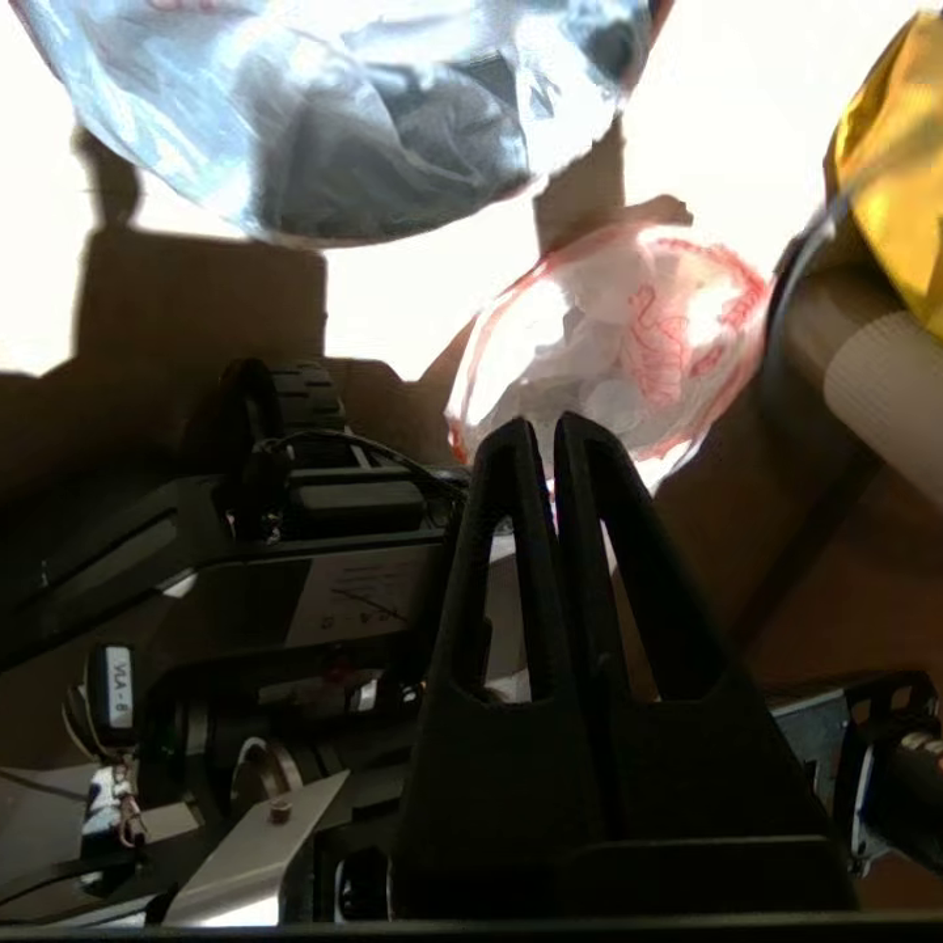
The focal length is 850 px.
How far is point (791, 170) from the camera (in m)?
0.886
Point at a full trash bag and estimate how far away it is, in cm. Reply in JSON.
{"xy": [628, 341], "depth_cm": 80.6}
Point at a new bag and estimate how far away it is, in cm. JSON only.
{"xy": [221, 91], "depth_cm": 32.7}
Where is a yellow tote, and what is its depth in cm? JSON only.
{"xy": [942, 169], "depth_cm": 79.6}
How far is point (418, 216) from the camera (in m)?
0.363
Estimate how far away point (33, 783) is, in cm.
57.9
